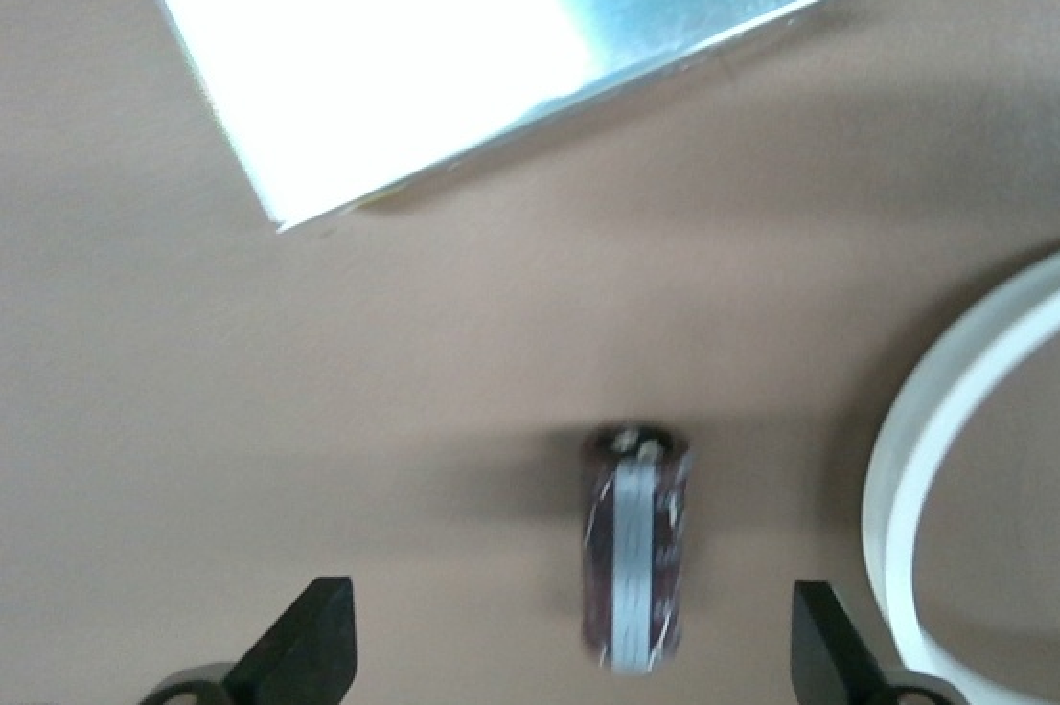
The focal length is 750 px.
Operator: Is the width of the electrolytic capacitor at (633,545) larger than 4 cm?
Robot: no
Operator: vertically in the picture, does the silver plate at (478,8) go down or up to reach the electrolytic capacitor at (633,545)?
Robot: down
